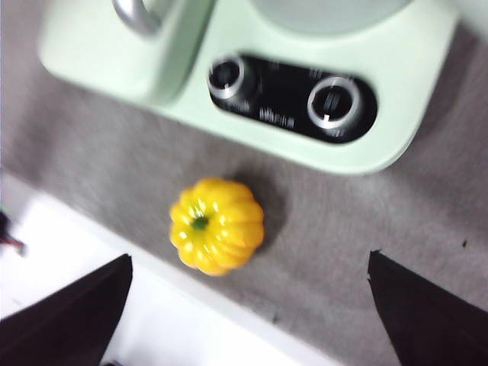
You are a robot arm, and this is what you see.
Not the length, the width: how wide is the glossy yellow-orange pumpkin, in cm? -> around 7.8 cm
